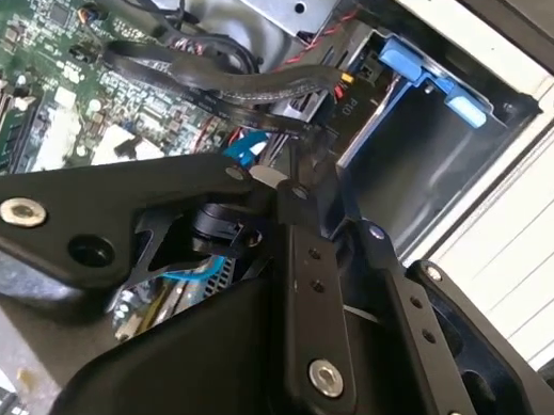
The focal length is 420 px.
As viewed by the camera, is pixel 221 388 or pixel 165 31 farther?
pixel 165 31

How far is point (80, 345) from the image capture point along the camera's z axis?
0.224ft

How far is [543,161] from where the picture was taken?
1.054 ft

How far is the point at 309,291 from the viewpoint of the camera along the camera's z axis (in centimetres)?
8.3

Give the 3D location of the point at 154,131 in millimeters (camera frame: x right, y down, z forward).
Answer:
(-92, -58, 322)

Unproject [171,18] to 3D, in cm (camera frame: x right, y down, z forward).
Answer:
(-7.2, -12.9, 28.6)

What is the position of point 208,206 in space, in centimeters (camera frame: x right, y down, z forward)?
(-1.6, 0.0, 10.3)

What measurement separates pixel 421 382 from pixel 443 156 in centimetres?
15.8

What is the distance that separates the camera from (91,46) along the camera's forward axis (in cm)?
29.8

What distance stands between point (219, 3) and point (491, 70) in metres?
0.21

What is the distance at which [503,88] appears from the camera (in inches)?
5.93

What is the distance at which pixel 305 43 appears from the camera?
0.21m

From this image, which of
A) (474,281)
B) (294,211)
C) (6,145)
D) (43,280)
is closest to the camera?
(43,280)

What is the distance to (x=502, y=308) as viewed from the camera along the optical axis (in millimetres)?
390

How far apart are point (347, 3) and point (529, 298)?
0.33m

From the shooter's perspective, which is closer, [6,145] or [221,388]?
[221,388]

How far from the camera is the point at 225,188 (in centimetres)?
10.4

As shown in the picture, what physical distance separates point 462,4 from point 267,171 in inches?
3.30

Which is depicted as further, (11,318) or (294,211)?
(294,211)

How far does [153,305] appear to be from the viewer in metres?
0.39

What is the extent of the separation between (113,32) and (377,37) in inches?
8.33

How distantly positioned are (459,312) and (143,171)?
0.08 metres

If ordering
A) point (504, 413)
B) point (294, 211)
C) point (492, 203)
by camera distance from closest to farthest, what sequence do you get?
point (504, 413)
point (294, 211)
point (492, 203)
